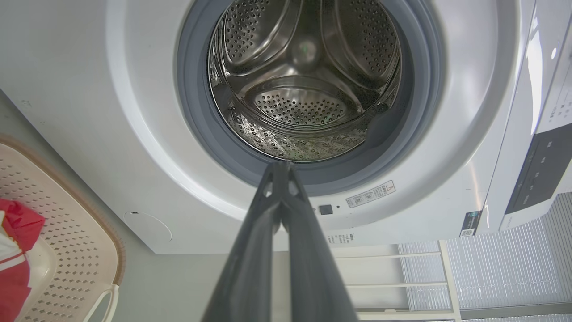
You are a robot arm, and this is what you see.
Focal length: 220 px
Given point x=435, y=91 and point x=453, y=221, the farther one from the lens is point x=453, y=221.
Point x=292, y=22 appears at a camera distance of 0.57 meters.
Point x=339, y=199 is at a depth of 0.39 meters.
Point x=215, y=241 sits 0.48 meters from the camera.
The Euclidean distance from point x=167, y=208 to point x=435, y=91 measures 0.49 meters.
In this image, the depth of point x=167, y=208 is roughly 0.43 meters.
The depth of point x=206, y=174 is 0.39 meters.
